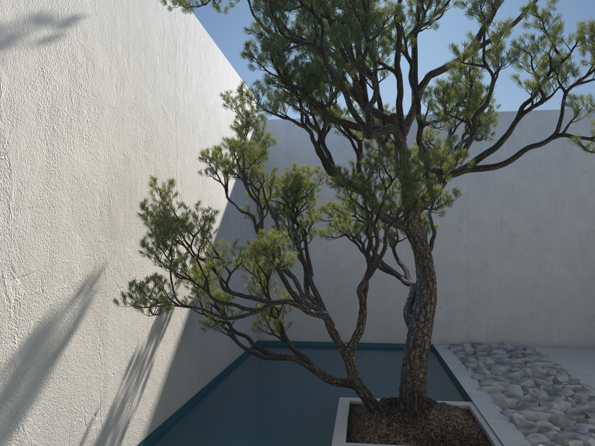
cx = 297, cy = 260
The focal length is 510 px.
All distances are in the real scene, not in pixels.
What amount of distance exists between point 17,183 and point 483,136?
3268 mm

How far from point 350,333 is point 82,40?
4.64m

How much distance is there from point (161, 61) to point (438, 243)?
393cm

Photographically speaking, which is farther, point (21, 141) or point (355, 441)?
point (355, 441)

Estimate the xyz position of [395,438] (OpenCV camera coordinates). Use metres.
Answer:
(0.60, 1.08, 3.12)

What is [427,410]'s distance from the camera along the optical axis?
3305mm

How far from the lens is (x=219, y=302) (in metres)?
2.79

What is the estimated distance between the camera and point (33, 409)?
209cm

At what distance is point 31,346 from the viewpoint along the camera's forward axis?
2.07 metres

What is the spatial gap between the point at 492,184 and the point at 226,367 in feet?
12.2

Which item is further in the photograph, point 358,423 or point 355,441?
point 358,423

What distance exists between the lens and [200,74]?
4.19m

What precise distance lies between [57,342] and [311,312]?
149 centimetres

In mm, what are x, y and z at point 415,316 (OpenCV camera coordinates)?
(752, 358, 3283)

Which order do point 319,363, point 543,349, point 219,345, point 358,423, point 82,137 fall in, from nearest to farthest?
point 82,137
point 358,423
point 219,345
point 319,363
point 543,349

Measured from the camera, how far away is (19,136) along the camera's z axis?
1998 millimetres

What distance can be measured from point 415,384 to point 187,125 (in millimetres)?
2481

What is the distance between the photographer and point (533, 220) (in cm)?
600

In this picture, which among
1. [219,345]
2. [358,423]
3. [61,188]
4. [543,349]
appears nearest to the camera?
[61,188]

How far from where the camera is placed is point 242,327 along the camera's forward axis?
5627mm

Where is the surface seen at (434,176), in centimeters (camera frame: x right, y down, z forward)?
(67, -41, 252)

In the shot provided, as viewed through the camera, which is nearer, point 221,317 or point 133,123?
point 221,317

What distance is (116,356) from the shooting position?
2.78 meters
